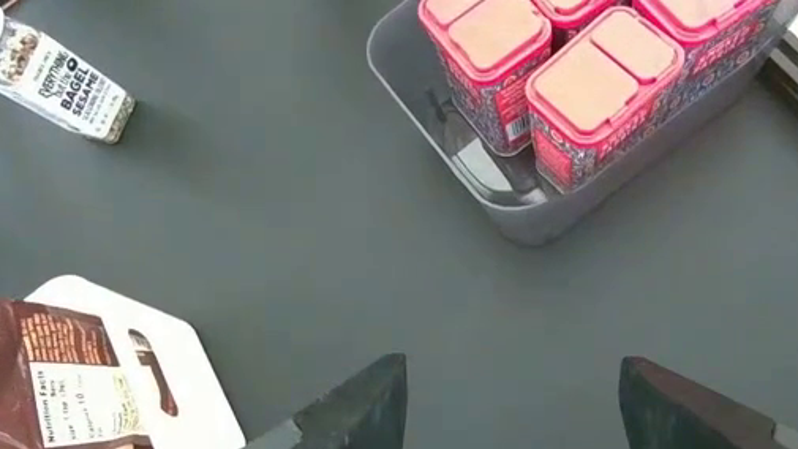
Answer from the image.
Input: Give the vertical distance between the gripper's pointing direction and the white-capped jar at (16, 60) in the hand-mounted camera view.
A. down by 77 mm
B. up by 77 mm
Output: B.
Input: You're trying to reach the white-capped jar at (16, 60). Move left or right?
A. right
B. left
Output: B.
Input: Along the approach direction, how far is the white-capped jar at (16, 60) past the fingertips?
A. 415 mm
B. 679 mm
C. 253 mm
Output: C.
